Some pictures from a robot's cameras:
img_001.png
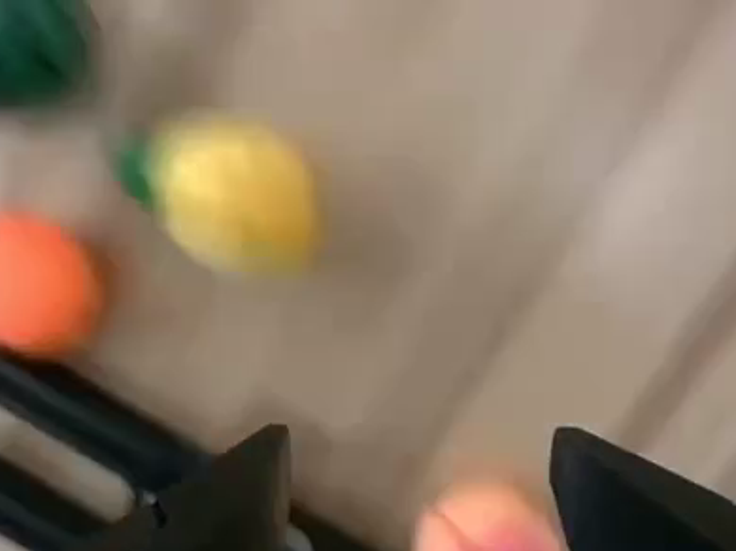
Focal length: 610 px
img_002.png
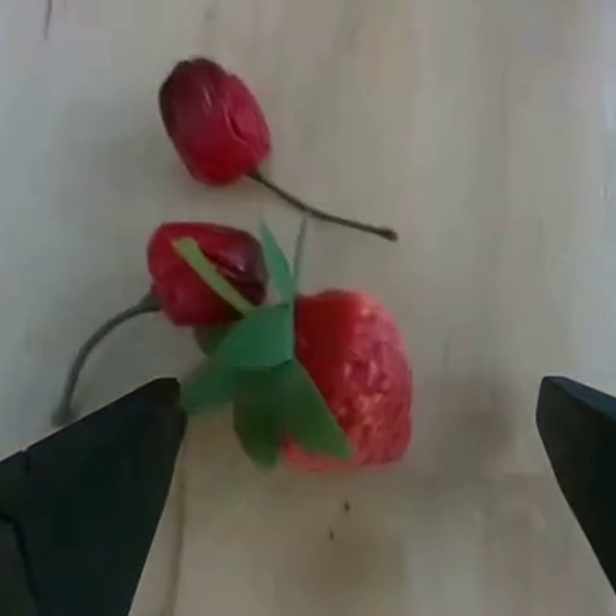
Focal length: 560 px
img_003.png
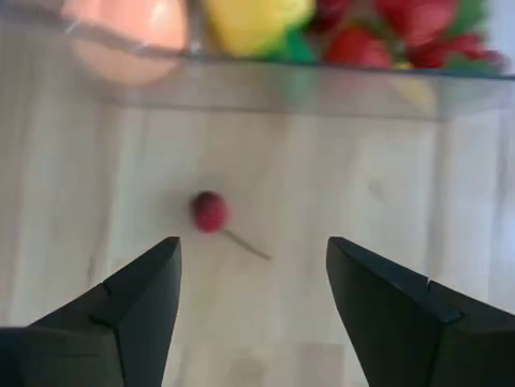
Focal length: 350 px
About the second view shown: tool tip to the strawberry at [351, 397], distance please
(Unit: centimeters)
2.4 centimetres
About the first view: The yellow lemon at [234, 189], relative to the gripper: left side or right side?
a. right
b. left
b
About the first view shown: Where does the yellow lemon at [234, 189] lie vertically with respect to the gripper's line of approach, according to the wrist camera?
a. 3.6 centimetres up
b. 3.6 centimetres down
a
